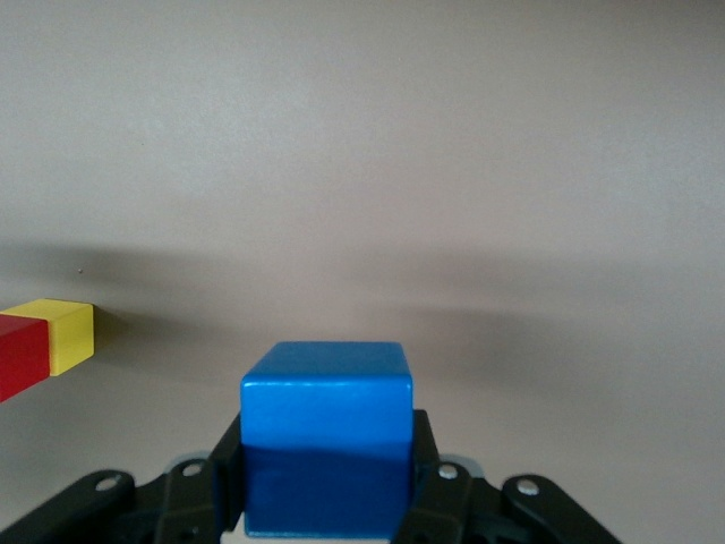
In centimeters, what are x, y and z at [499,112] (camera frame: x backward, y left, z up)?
(-35.3, -10.8, 13.0)

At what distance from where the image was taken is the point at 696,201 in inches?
14.17

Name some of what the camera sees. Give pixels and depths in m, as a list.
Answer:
- blue block (326, 451): 0.130 m
- yellow block (61, 333): 0.360 m
- red block (24, 355): 0.325 m

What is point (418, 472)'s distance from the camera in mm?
119

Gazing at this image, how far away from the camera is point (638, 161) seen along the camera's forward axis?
1.167ft

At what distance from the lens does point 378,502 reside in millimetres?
130

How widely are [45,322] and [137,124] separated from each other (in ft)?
0.58

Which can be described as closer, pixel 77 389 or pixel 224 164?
pixel 224 164

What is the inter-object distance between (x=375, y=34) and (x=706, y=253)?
0.33 m

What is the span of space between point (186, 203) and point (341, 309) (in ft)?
0.54

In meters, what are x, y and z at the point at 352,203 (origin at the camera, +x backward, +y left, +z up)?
(-0.373, 0.011, 0.060)

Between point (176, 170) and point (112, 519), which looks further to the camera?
point (176, 170)

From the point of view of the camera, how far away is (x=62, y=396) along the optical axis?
0.42 meters

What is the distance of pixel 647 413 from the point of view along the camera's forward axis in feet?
1.30

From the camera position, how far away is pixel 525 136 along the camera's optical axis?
35.6 centimetres

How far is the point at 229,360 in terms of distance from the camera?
406mm

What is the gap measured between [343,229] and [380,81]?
0.407 ft
